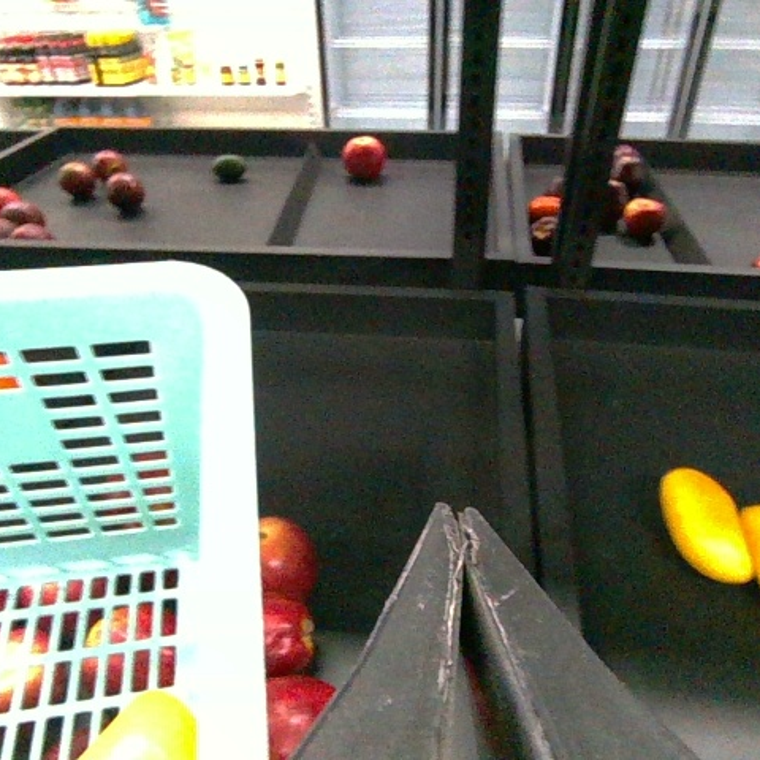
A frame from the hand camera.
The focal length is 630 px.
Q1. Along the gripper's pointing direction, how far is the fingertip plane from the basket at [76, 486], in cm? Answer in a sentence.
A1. Ignoring sideways offset, the basket at [76, 486] is ahead of the fingertips along the gripper's axis by 19.4 cm.

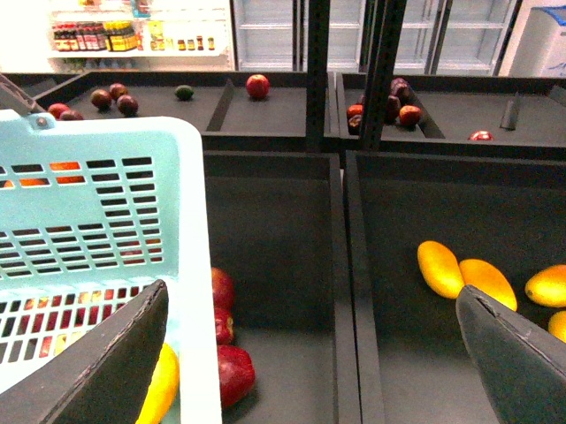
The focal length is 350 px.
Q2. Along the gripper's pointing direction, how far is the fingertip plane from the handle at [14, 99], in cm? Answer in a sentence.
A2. Ignoring sideways offset, the handle at [14, 99] is ahead of the fingertips along the gripper's axis by 20.0 cm.

